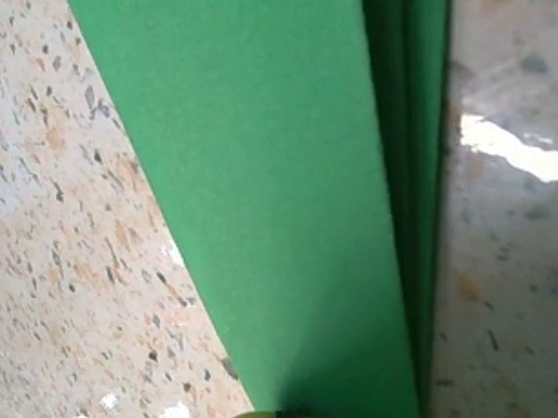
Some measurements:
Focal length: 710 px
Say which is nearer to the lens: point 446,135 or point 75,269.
Point 446,135.
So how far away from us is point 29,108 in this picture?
Around 0.120 meters.
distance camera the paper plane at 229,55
Around 0.071 meters.
